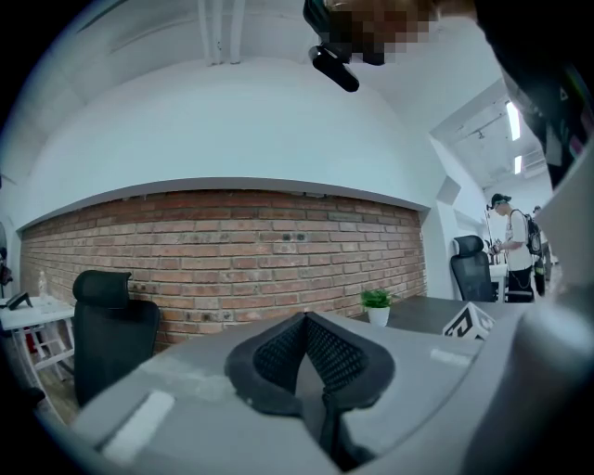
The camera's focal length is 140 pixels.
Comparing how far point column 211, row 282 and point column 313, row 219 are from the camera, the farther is point column 313, row 219.
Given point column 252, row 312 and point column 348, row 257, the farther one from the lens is point column 348, row 257.
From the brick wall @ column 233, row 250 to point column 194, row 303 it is 29.9 cm.
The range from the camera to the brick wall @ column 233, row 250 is 58.1 cm.
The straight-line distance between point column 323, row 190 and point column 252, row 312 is 65.6 cm.
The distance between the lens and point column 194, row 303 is 49.6 cm.
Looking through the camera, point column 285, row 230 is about 65.7 cm away.
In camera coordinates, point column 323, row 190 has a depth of 66.1 cm.
